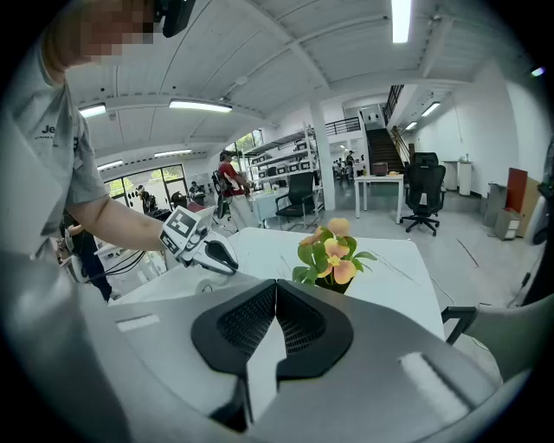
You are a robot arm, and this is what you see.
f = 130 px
Estimate depth: the spot at (386, 227).
(1) 9 feet (2) 13 feet (3) 6 feet (4) 19 feet
3
distance camera the spot at (248, 97)
(1) 4 feet (2) 8 feet
2
Which has the lower depth value, the spot at (196, 243) or the spot at (277, 271)?
(1) the spot at (277, 271) (2) the spot at (196, 243)
2
What depth would a depth sensor at the camera report for the spot at (300, 131)?
(1) 4 feet (2) 8 feet
2
Let me know the depth of the spot at (335, 215).
(1) 14 feet (2) 9 feet
2
What's the length of the vector from the spot at (196, 243) to the spot at (335, 215)?
(1) 19 feet (2) 9 feet
2
